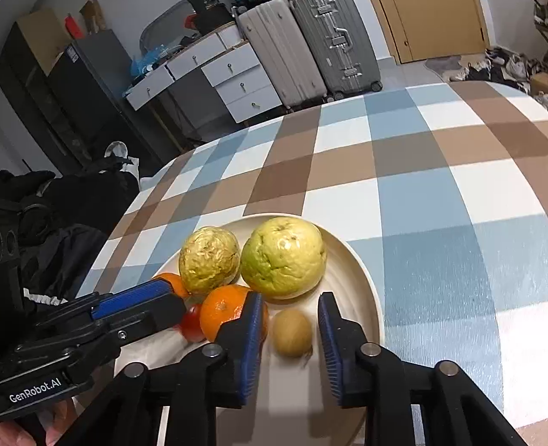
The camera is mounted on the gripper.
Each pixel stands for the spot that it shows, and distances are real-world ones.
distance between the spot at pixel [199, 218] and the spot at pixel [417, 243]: 0.232 m.
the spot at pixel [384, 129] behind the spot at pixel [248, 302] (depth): 0.144 m.
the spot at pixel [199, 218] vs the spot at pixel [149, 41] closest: The spot at pixel [199, 218].
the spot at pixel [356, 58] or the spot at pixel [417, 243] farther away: The spot at pixel [356, 58].
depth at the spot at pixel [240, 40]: 1.294 m.
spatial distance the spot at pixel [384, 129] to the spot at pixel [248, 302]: 0.238 m.
